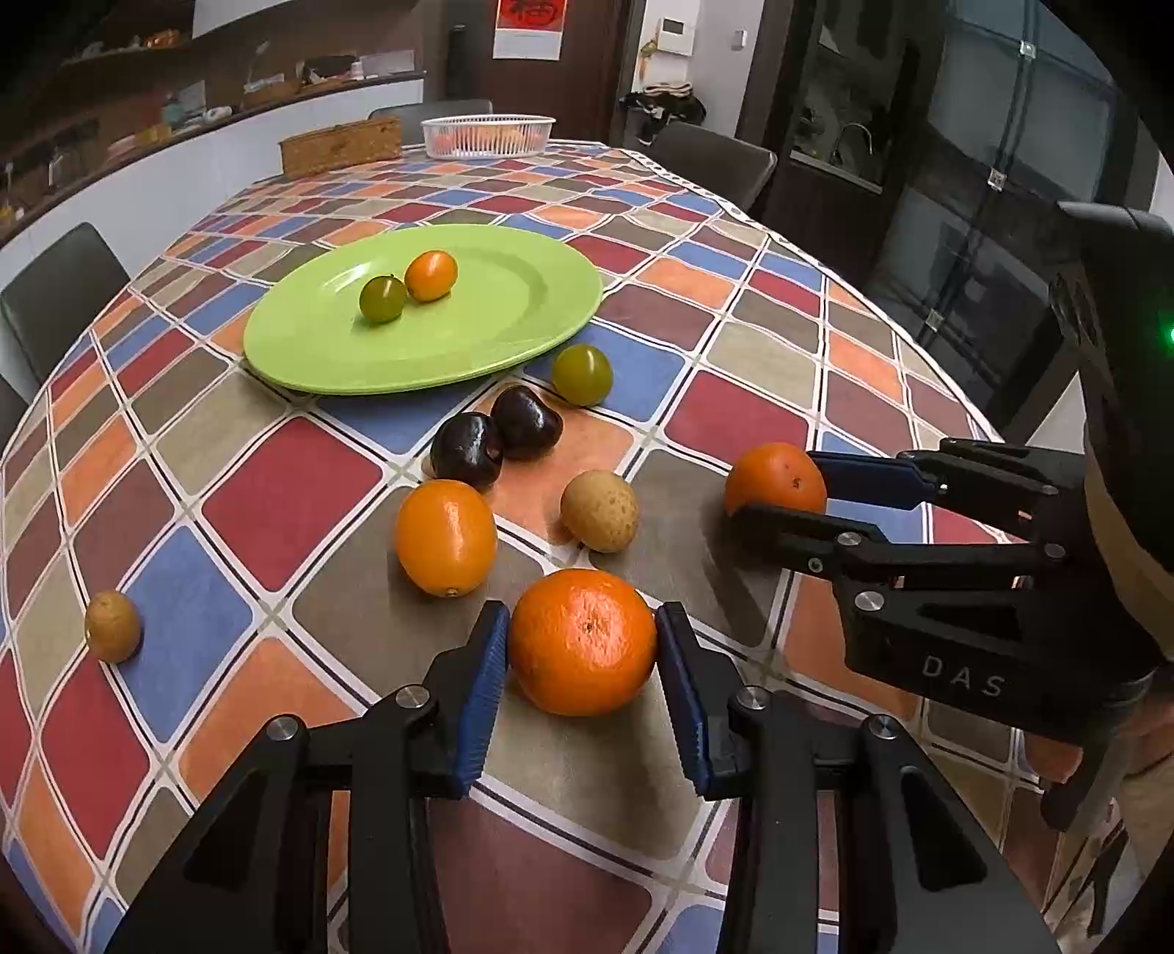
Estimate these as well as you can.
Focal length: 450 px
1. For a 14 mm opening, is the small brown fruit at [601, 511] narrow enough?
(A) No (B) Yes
(A) No
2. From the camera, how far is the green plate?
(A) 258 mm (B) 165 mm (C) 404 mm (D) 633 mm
(A) 258 mm
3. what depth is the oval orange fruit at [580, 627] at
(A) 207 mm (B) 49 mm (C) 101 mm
(C) 101 mm
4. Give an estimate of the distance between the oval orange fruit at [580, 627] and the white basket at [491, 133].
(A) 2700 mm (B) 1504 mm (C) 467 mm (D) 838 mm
(D) 838 mm
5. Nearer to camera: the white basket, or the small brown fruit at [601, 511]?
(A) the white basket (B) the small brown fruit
(B) the small brown fruit
